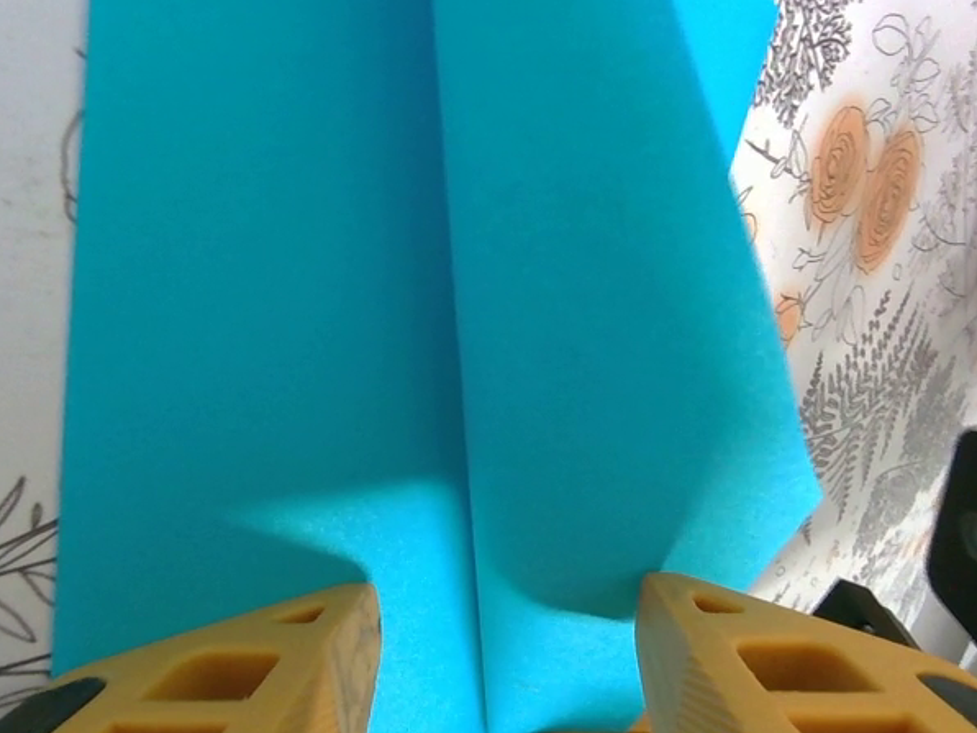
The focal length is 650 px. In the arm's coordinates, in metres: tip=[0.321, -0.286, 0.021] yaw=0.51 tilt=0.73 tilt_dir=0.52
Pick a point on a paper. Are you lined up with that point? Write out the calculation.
Paper: pixel (597, 384)
Going straight down, the gripper lands at: (489, 595)
Error right in the image ≈ 0.012 m
Error up in the image ≈ 0.033 m
Image right, in the arm's axes = (cos(yaw), sin(yaw)) = (cos(0.51), sin(0.51)) = (0.873, 0.488)
Image up, in the arm's axes = (-sin(yaw), cos(yaw)) = (-0.488, 0.873)
Move = error right × image right + error up × image up = 0.012 × (0.873, 0.488) + 0.033 × (-0.488, 0.873) = (-0.006, 0.035) m
New position = tip + move = (0.321, -0.286) + (-0.006, 0.035) = (0.315, -0.251) m
Length of the move = √((-0.006)² + 0.035²) = 0.036 m
Lined up (within 0.02 m)? 0.036 ≥ 0.02, so no
